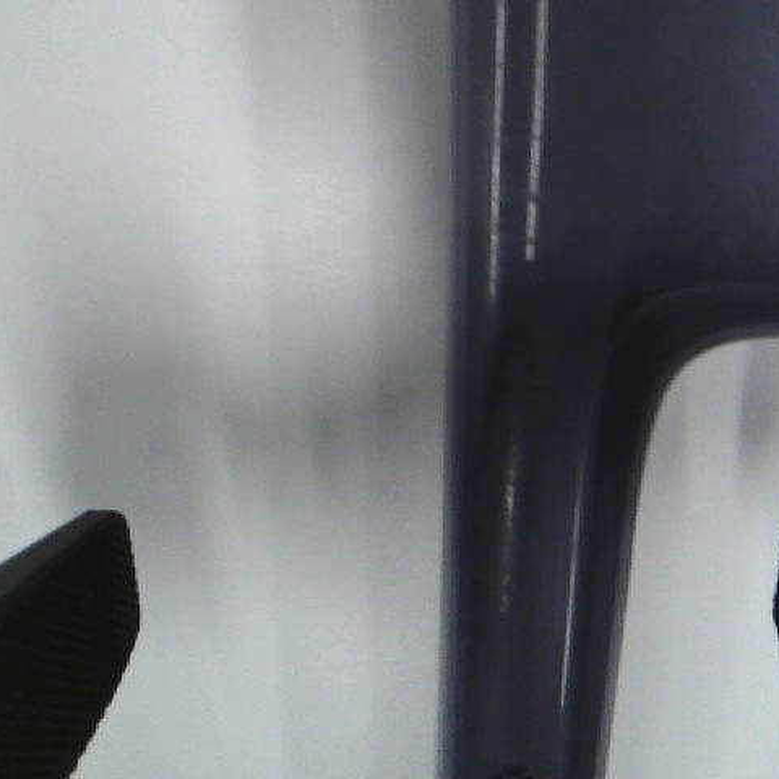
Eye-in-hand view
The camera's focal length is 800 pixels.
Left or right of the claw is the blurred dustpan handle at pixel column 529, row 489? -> Right.
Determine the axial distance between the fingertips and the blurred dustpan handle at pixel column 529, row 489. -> Approximately 3.6 centimeters.
